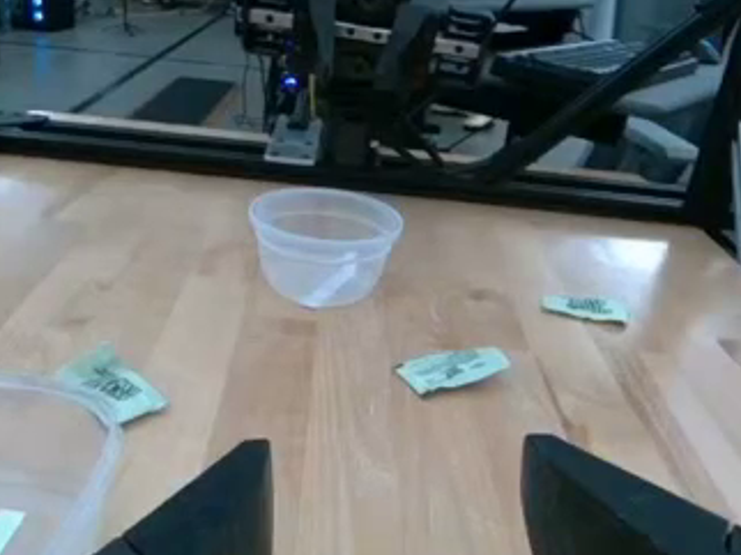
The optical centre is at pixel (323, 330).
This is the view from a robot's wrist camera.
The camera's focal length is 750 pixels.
### Express the location of the pale green packet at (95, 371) relative to the camera as a 3D vector in cm, with the axes being x right, y up, z forward.
(-12.8, -2.3, 41.7)

